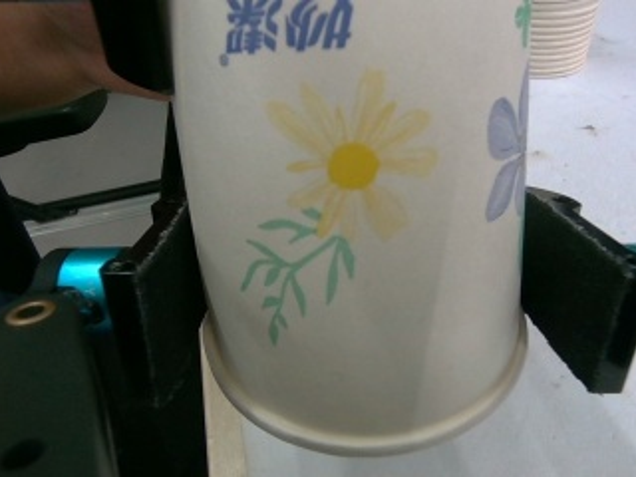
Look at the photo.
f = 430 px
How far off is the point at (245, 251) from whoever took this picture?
About 77 mm.

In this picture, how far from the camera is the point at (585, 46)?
About 346 mm.

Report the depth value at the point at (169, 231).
About 87 mm.

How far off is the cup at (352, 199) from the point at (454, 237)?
About 18 mm.

